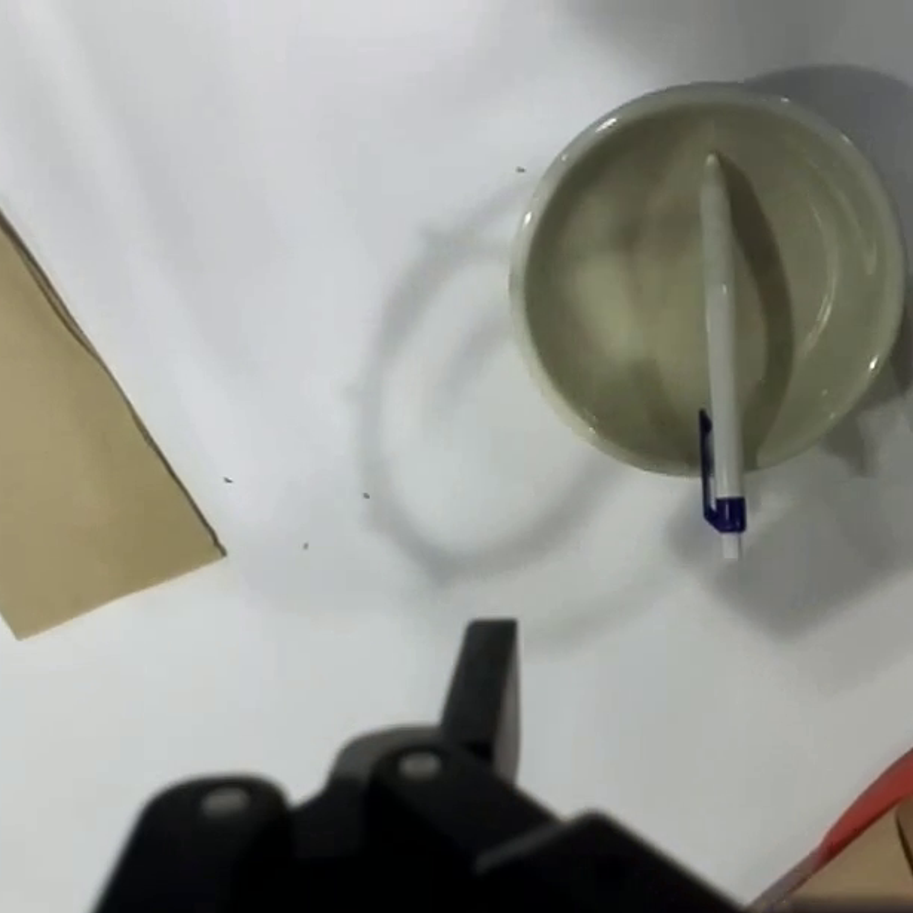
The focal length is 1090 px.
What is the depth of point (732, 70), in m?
0.393
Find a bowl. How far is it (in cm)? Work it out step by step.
Position in the image: (604, 272)
Edges: (511, 296), (902, 260)
Size in pixels = √((902 − 511)² + (296 − 260)²) = 393 px
Physical size ≈ 13.6 cm
Depth = focal length × physical size / size in pixels = 1090 × 13.6 / 393 = 37.7 cm
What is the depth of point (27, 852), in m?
0.546
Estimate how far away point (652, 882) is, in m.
0.091
